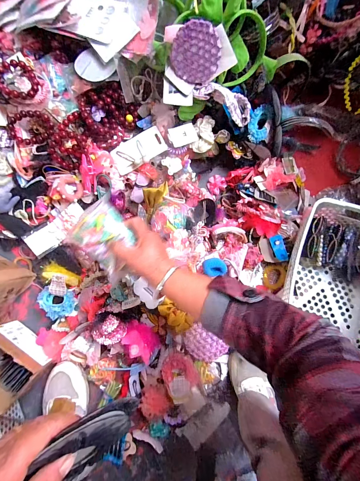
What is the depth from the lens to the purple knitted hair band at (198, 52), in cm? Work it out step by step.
Edges: (195, 19), (195, 86)
Actual span across the line of sight: about 13.0 cm
Apparent span = 86 - 19 = 67 px
Focal length: about 240 px
Distance = focal length * actual span / apparent span = 240 * 13.0 / 67 = 46.6 cm
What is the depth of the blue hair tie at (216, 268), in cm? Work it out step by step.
Edges: (202, 267), (227, 267)
Actual span across the line of sight: about 5.6 cm
Apparent span = 227 - 202 = 25 px
Distance = focal length * actual span / apparent span = 240 * 5.6 / 25 = 53.8 cm
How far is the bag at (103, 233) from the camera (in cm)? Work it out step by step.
Edges: (72, 229), (122, 275)
Actual span across the line of sight: about 11.6 cm
Apparent span = sqrt((122 - 72)^2 + (275 - 229)^2) = 68 px
Distance = focal length * actual span / apparent span = 240 * 11.6 / 68 = 40.9 cm
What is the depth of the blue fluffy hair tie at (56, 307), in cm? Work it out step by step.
Edges: (37, 302), (77, 303)
Actual span across the line of sight: about 8.8 cm
Apparent span = sqrt((77 - 37)^2 + (303 - 302)^2) = 40 px
Distance = focal length * actual span / apparent span = 240 * 8.8 / 40 = 52.8 cm
